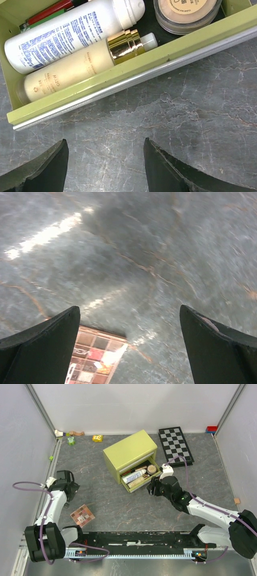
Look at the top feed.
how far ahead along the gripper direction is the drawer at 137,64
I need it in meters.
Approx. 0.069m.
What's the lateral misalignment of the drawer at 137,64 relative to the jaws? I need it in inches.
Roughly 1.0in to the right.
